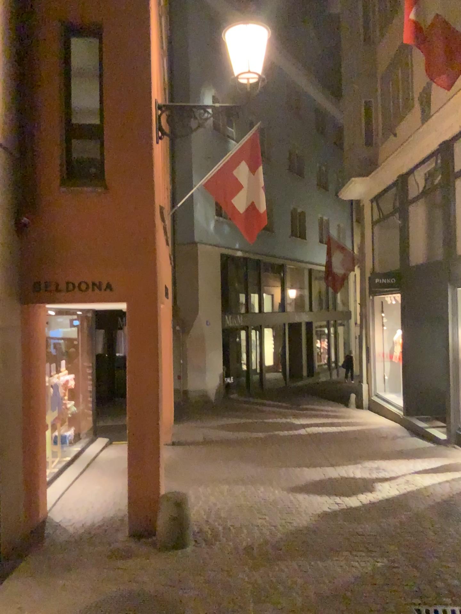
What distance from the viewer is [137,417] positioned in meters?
4.63

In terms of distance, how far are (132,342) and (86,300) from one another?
584 mm

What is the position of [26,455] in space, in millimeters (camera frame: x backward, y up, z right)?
(-4438, -1347, -1758)

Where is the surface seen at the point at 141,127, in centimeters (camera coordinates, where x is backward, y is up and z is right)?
(-476, 161, -82)

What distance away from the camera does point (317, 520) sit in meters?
4.83

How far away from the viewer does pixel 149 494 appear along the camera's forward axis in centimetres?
452

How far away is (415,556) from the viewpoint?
411 cm

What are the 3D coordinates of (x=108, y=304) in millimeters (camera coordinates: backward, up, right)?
(-4773, -40, -1131)

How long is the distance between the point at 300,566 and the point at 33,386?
269 centimetres

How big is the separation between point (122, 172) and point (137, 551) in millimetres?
3277

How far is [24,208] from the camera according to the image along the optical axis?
4.60m

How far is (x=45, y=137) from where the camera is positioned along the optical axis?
465cm

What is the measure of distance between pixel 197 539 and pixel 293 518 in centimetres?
101

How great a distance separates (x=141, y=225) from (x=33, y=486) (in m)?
2.49

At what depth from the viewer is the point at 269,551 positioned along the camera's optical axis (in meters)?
4.17

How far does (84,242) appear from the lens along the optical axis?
468cm

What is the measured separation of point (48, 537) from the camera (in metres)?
4.38
